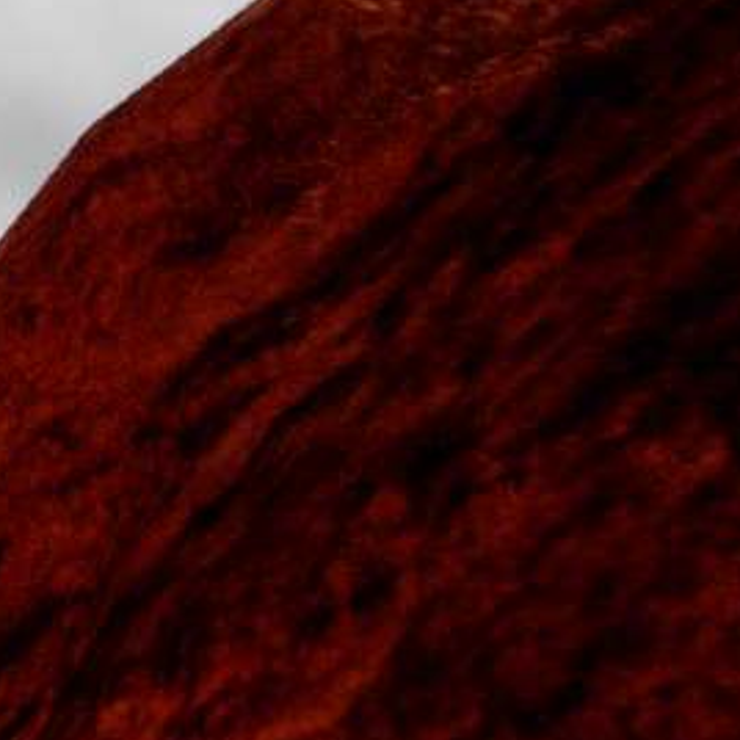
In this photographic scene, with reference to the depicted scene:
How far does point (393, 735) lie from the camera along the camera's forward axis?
1926 millimetres

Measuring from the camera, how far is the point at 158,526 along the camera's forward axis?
2684 millimetres

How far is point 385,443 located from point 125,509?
0.97 meters

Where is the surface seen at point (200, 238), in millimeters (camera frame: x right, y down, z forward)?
(-580, -433, 2998)

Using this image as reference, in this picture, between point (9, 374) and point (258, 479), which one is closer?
point (258, 479)

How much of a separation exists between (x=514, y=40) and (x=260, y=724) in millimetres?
2403

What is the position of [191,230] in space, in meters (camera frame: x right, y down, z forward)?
(-0.61, -0.46, 3.01)

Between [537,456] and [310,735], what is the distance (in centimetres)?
85

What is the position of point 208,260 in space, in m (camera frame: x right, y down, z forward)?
(-0.55, -0.36, 2.97)

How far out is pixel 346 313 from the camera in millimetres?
2757

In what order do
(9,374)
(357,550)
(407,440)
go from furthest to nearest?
1. (9,374)
2. (407,440)
3. (357,550)

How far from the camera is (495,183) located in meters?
2.97

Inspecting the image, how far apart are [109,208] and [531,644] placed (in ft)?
6.69

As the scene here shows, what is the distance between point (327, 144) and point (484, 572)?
1.68 m

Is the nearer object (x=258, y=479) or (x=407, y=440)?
(x=407, y=440)

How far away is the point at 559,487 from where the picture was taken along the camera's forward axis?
6.93 feet

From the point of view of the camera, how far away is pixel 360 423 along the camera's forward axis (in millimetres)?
2470

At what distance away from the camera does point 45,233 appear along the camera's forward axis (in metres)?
3.19

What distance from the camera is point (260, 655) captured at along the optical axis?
86.5 inches

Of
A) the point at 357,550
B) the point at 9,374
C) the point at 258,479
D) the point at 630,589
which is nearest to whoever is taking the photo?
the point at 630,589

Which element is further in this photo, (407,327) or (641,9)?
(641,9)

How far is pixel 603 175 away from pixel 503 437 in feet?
3.14

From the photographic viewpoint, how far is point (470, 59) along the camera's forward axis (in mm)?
3263
